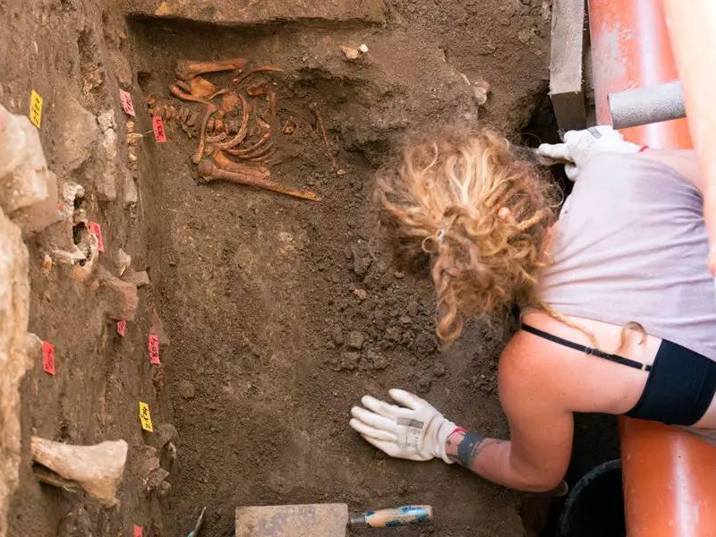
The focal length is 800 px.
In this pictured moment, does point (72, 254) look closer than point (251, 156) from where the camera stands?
Yes

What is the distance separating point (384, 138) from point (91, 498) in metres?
1.93

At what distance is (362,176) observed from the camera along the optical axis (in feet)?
11.7

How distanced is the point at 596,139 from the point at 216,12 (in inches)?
63.3

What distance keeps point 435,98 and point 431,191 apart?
159cm

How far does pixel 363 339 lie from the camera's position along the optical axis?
3.32 meters

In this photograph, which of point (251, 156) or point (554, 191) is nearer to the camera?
point (554, 191)

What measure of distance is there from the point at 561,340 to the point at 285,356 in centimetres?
147

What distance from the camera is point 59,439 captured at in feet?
6.76

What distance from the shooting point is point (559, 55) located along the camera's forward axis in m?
3.50

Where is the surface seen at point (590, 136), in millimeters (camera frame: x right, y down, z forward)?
(814, -463, 2804)

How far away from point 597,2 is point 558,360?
175 centimetres

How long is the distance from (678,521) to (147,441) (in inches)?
67.9

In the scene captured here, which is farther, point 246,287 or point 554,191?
point 246,287

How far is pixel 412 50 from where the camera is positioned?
354 cm

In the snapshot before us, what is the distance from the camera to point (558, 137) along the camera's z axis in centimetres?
391

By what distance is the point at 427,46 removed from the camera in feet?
11.8

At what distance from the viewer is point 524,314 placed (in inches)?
85.1

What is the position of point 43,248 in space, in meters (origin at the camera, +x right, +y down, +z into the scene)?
(-0.83, -0.05, 2.09)

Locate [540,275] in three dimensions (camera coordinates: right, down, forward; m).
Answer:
(0.47, 0.02, 2.08)

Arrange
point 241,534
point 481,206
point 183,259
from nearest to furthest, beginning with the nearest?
point 481,206, point 241,534, point 183,259

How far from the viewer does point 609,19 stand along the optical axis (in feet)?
10.2

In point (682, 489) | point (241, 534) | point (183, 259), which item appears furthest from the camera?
point (183, 259)
